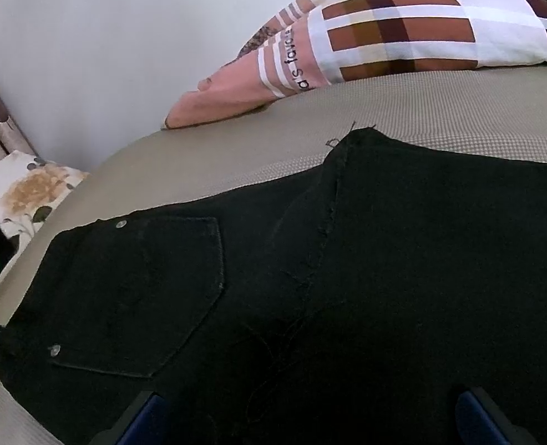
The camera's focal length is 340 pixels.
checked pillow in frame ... true
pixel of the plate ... no plate visible
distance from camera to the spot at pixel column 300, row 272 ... 6.6 inches
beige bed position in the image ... column 424, row 128
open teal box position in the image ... open teal box not found
